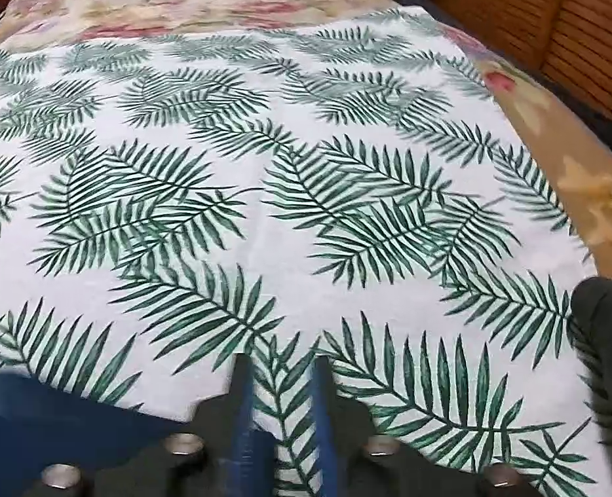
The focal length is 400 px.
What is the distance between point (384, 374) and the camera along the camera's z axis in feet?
0.638

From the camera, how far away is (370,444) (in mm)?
82

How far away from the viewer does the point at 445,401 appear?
7.21 inches

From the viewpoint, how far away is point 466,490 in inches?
2.78

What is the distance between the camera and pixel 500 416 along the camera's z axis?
0.577ft

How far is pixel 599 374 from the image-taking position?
0.613 ft

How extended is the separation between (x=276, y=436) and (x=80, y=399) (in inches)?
3.95

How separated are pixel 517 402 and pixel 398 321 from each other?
3.12 inches

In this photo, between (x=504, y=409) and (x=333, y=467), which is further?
(x=504, y=409)

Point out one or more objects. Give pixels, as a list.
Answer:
- bedsheet (219,212)

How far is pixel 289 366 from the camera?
0.197 metres

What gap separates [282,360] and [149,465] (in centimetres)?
12.9

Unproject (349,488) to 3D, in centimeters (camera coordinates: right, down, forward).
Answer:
(0.9, 4.8, 7.3)

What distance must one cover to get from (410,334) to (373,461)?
0.141 meters

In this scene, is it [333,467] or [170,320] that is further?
[170,320]

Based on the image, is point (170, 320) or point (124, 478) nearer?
point (124, 478)

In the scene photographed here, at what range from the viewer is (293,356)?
0.201 metres

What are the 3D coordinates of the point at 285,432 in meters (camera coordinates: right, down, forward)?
(-0.009, 0.082, 0.172)
